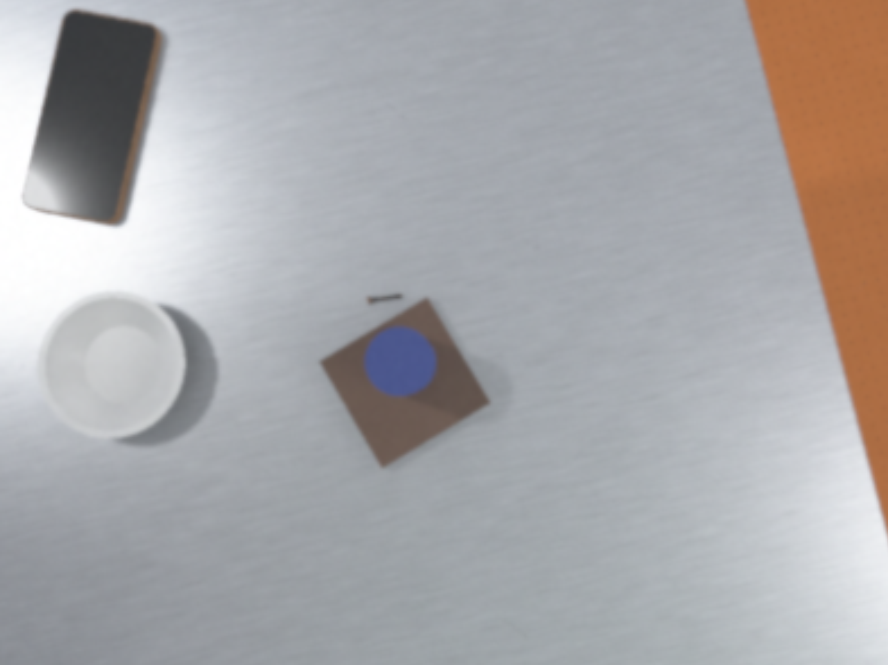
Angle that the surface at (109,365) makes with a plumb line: 90 deg
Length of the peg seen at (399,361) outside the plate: 6.1 centimeters
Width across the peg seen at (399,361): 4.1 centimeters
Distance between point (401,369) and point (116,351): 20.8 centimeters
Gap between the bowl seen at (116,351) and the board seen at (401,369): 8.6 centimeters
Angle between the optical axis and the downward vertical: 3 deg
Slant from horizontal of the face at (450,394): 0 deg
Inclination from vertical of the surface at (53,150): 90 deg
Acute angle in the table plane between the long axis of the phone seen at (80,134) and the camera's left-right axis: 79 deg
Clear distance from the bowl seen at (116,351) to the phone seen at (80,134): 5.1 centimeters
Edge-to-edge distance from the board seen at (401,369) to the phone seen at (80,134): 16.9 centimeters
